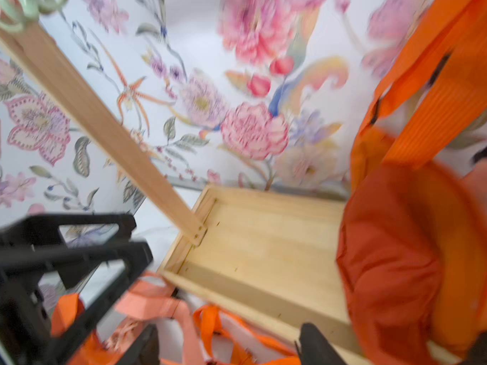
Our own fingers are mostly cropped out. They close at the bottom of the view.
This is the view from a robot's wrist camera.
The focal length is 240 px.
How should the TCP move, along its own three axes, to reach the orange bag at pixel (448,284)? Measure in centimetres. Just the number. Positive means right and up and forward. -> 24.7, -10.8, 14.2
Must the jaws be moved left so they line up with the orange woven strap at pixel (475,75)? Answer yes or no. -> No.
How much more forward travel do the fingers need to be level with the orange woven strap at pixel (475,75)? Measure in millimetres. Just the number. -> 124
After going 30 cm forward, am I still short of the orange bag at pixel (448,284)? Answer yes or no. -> No.
